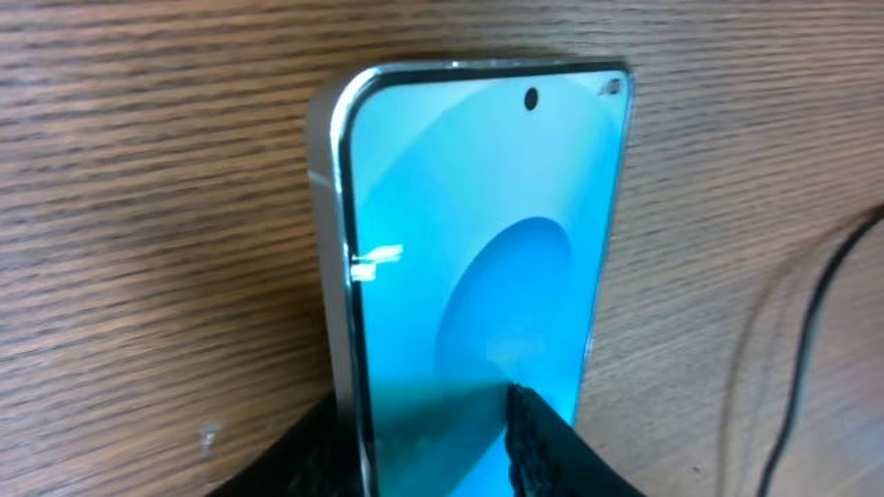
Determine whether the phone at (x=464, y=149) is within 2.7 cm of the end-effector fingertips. no
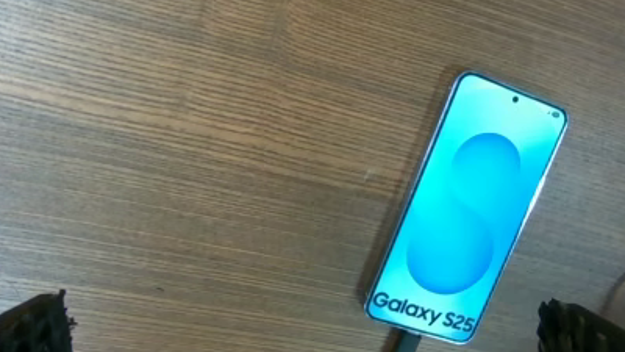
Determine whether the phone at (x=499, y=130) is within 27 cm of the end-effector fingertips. yes
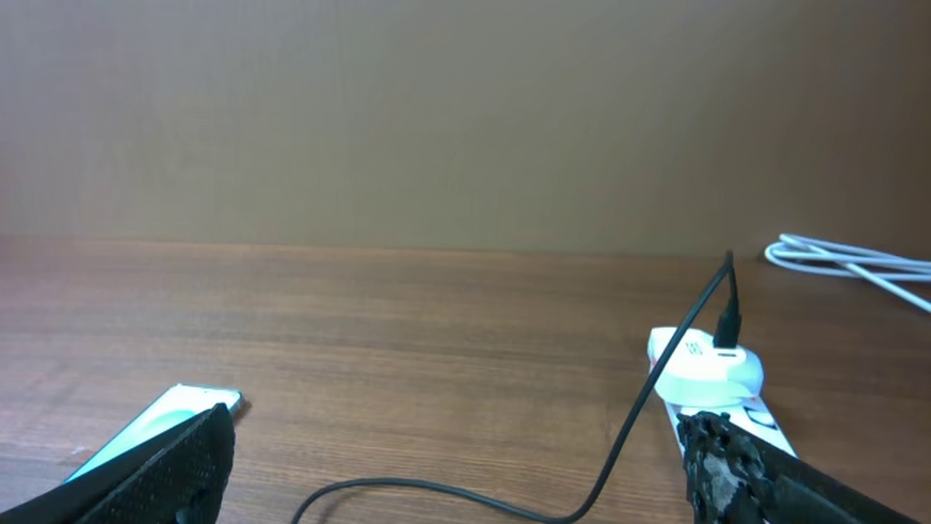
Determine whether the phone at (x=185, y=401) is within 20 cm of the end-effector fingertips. no
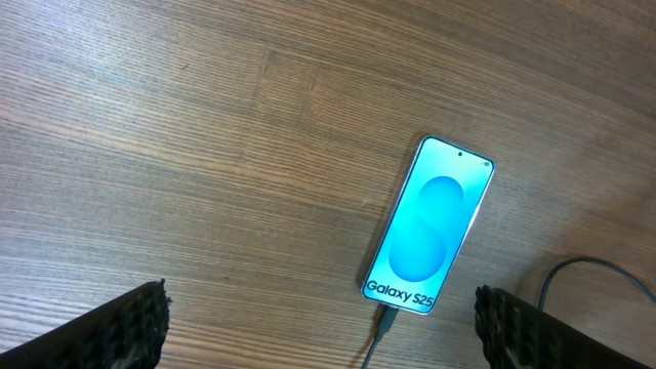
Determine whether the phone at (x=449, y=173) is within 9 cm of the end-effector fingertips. no
